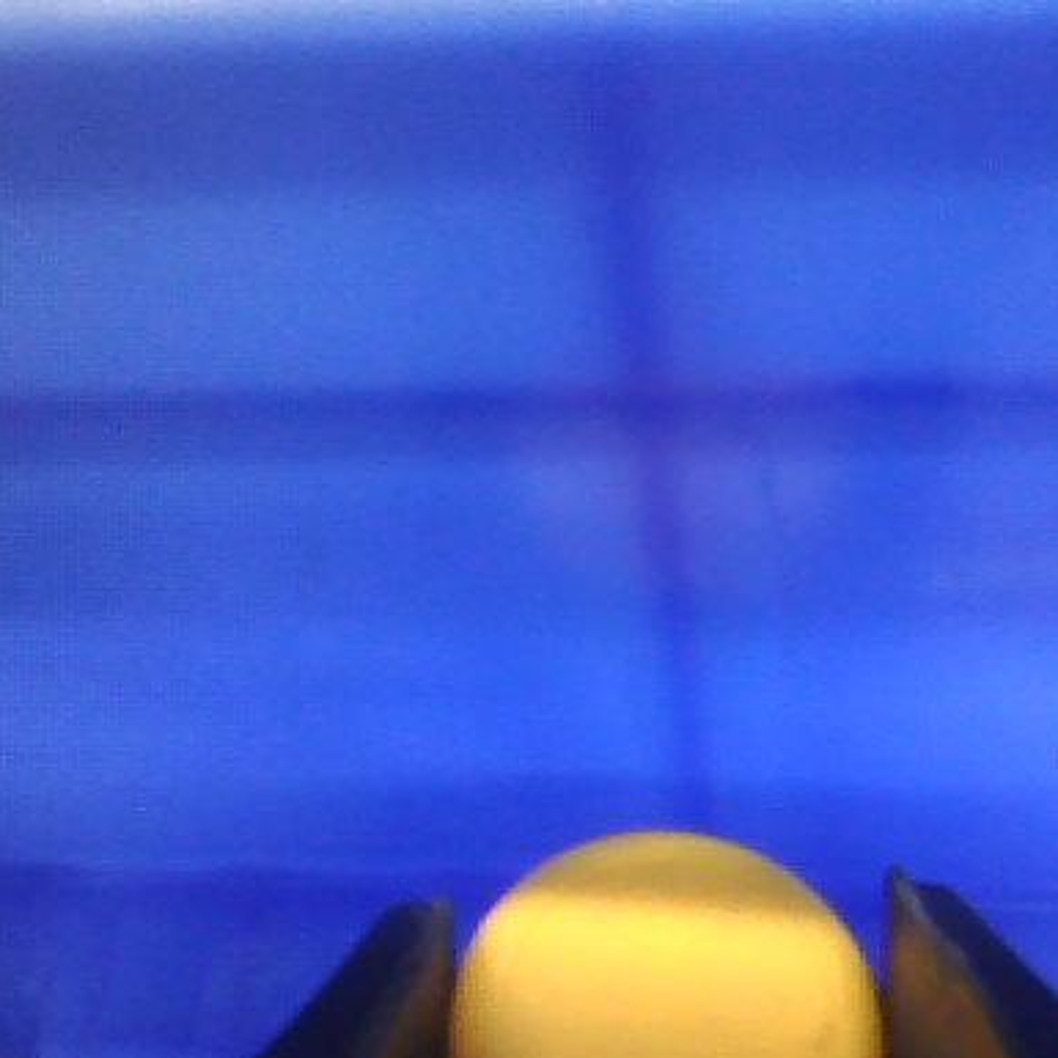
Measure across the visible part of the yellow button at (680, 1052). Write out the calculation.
True size ≈ 3.1 cm
Edge pixels: (452, 1052), (883, 1052)
Size in pixels = 883 - 452 = 431 px
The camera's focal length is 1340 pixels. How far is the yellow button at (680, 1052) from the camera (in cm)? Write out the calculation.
Distance = focal length · true size / size in pixels = 1340 · 3.1 / 431 = 9.6 cm
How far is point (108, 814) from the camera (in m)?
0.17
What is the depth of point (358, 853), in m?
0.19
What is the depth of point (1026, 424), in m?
0.09
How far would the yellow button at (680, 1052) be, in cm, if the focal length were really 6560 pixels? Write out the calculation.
Distance = focal length · true size / size in pixels = 6560 · 3.1 / 431 = 47.2 cm
